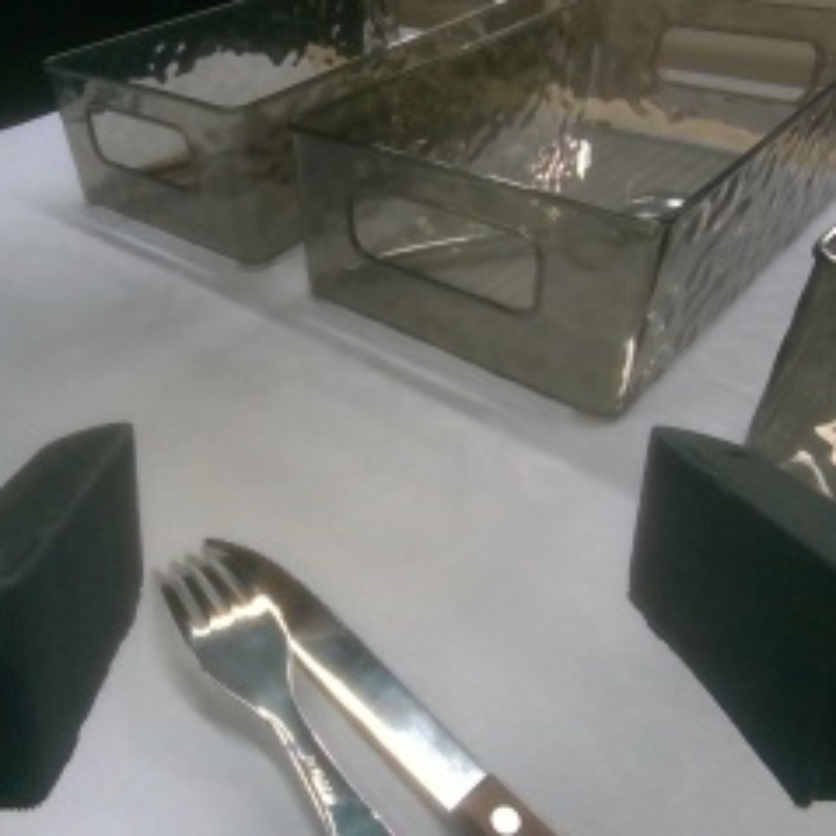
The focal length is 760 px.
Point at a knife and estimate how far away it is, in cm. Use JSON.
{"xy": [351, 666], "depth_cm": 19.6}
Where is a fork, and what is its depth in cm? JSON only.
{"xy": [229, 617], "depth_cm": 19.7}
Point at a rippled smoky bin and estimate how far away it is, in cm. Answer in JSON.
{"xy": [578, 271], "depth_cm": 23.8}
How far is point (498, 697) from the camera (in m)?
0.193
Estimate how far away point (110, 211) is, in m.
0.428
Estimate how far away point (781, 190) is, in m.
0.295
